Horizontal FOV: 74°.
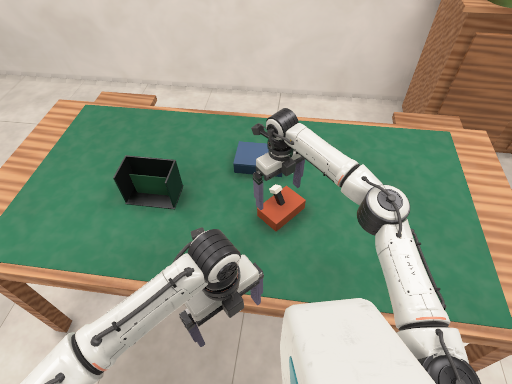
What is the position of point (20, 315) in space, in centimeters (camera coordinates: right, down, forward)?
(-120.3, 63.1, 174.0)

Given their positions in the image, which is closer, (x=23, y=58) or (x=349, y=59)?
(x=349, y=59)

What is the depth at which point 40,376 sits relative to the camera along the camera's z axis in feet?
1.334

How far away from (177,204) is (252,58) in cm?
192.3

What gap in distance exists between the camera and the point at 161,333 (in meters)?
1.670

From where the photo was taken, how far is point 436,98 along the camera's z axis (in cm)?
217.0

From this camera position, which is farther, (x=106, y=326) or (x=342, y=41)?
(x=342, y=41)

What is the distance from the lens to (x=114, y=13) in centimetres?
261.1

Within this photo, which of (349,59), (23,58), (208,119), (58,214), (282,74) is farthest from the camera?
(23,58)

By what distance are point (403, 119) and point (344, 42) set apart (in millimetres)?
939

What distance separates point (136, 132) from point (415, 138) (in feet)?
3.772

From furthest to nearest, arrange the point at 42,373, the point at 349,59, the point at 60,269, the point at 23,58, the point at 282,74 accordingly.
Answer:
the point at 23,58 > the point at 282,74 > the point at 349,59 > the point at 60,269 > the point at 42,373

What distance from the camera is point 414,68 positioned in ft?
8.548

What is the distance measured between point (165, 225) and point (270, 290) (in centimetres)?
41.1

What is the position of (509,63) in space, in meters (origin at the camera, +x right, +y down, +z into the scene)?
(1.400, -0.709, 1.880)

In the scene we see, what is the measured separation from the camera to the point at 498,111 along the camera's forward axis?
6.928ft

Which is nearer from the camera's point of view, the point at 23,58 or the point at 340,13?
the point at 340,13

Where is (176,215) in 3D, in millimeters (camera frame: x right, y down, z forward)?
(-269, 80, 1154)

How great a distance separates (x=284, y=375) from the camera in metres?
0.321

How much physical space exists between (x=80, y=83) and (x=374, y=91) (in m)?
2.590

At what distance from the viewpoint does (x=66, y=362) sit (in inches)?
16.17

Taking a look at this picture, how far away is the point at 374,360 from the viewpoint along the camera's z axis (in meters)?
0.201

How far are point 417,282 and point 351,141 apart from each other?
876 mm
